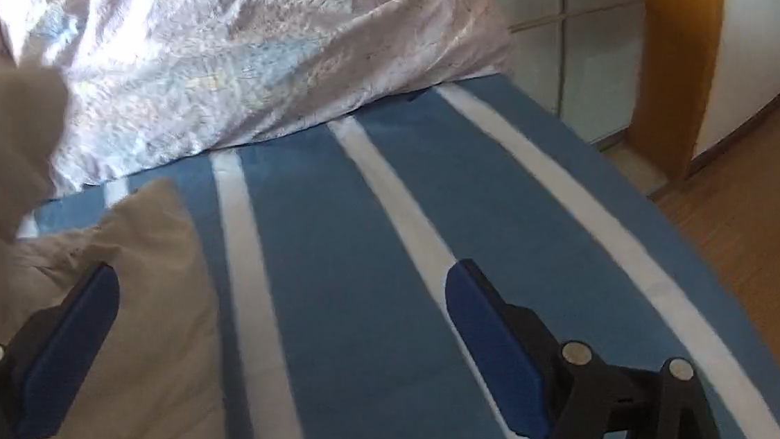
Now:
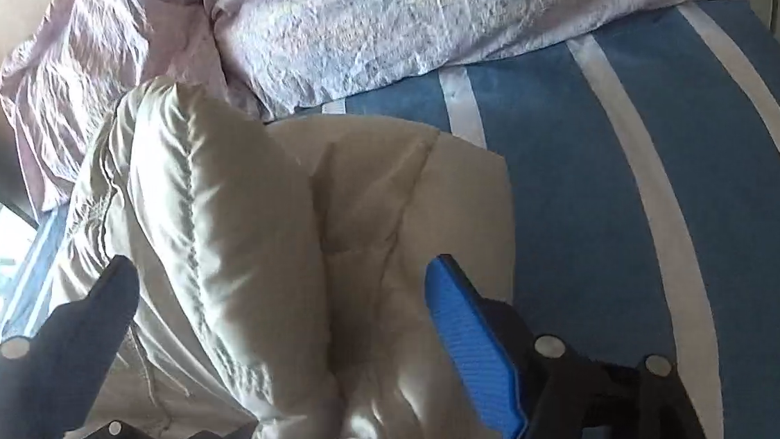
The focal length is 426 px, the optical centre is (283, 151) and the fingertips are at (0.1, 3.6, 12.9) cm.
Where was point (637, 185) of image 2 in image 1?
[395, 226]
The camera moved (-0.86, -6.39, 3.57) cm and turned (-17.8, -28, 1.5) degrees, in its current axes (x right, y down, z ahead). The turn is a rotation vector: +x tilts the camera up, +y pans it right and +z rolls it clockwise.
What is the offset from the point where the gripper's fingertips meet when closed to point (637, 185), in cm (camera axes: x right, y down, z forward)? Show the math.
Match in image 1: (395, 226)
Lens distortion: too large to triangulate
Depth by eye ≈ 20.7 cm
Right of the camera ≈ 23.3 cm
Down from the camera ≈ 2.3 cm
From the fingertips = (right, down, depth) - fingertips = (23.3, 2.3, 20.7) - (0.1, 3.6, 12.9) = (23.2, -1.3, 7.8) cm
Would the fingertips close on that exact spot? no
